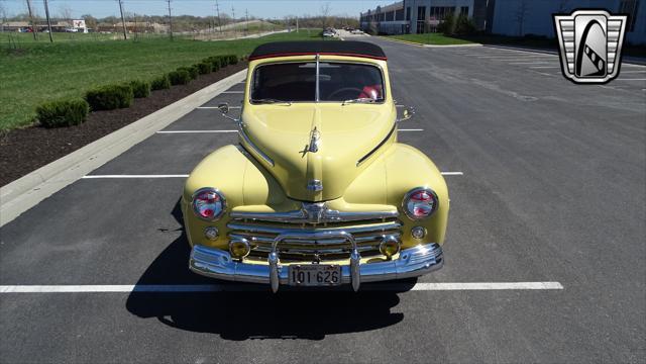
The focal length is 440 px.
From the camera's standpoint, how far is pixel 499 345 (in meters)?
3.42

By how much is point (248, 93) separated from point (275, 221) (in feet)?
6.93

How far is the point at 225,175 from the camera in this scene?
375 cm

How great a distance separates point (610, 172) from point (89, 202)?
26.7 ft

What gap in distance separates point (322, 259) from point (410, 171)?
3.45 feet

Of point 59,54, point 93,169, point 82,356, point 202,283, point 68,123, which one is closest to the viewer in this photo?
point 82,356

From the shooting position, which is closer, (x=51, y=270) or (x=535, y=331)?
(x=535, y=331)

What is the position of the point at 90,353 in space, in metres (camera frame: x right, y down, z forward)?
(-1.78, 1.31, 3.38)

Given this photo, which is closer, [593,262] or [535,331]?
[535,331]

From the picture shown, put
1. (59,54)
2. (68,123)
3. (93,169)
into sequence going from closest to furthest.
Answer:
(93,169) < (68,123) < (59,54)

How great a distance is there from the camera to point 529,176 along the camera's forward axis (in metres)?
7.16

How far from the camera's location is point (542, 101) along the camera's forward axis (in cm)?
1420

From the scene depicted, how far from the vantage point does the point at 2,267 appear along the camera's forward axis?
15.0ft

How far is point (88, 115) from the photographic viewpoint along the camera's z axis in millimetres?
11016

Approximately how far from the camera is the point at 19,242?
5117mm

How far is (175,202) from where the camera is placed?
20.4ft

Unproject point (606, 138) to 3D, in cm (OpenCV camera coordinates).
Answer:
(612, -95, 957)

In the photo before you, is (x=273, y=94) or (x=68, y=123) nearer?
(x=273, y=94)

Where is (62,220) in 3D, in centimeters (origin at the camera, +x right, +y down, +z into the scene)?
(-334, 50, 566)

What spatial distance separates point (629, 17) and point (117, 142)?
144 feet

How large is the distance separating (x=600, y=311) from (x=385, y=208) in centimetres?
209

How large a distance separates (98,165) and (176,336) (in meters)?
5.40

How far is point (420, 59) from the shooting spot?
3069 cm
